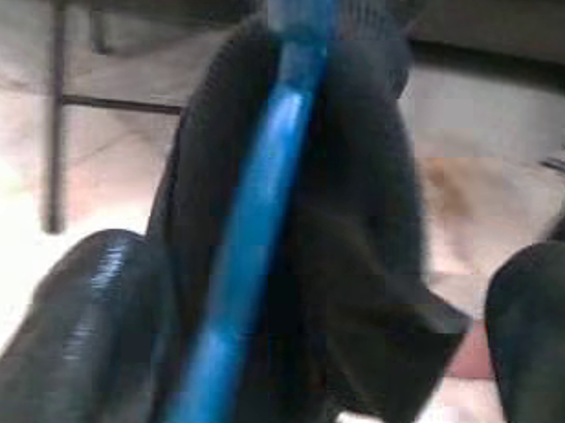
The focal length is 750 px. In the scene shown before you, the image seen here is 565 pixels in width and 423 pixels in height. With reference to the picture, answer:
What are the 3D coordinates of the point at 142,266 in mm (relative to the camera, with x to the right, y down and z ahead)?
(-18, 7, 93)

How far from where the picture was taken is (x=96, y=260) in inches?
3.51

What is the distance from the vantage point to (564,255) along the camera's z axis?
0.09m

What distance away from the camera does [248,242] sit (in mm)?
105

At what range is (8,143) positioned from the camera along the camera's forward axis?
1065 millimetres

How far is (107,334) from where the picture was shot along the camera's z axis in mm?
74

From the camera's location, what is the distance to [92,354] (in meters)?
0.07

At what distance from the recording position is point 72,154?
1.09 metres

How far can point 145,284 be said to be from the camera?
92mm

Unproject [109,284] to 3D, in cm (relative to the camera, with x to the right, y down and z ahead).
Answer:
(-2.0, 0.8, 8.3)

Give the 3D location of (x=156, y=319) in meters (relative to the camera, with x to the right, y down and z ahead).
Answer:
(-0.017, 0.014, 0.097)

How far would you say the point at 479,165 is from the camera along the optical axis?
1236 millimetres
